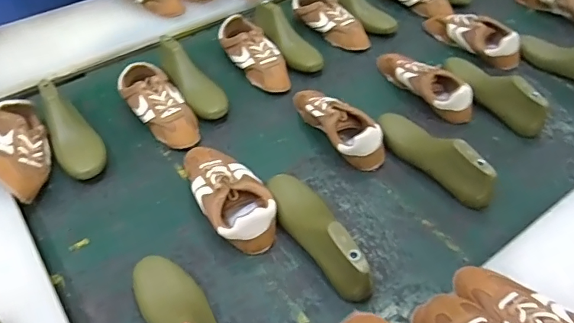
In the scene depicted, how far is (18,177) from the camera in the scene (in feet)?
2.497

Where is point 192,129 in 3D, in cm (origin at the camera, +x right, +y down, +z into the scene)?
(-18.1, -6.1, 89.0)

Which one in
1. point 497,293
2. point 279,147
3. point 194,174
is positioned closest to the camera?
point 497,293

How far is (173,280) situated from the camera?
2.190 ft

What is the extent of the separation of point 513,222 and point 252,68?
59.7 cm

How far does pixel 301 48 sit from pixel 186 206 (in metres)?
0.462

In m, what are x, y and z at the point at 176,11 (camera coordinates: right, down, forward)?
(-0.265, -0.360, 1.113)

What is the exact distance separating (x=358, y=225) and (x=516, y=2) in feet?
2.953

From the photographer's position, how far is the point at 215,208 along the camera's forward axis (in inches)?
28.67

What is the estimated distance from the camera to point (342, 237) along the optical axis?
25.78 inches

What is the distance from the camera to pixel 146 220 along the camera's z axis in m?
0.788

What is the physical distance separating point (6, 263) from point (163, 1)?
700mm

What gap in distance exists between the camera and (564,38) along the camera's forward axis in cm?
123.4

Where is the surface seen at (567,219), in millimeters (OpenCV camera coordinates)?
(447, 93, 738)

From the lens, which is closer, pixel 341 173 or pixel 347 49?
pixel 341 173

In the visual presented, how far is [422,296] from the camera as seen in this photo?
69.1 cm

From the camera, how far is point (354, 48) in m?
1.111

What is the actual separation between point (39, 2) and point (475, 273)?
117.3cm

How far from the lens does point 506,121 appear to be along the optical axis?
0.940 meters

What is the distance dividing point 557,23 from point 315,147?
2.660 feet

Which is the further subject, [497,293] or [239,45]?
[239,45]

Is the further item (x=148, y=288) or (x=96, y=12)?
(x=96, y=12)

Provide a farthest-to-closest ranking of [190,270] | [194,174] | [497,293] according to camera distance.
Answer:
1. [194,174]
2. [190,270]
3. [497,293]
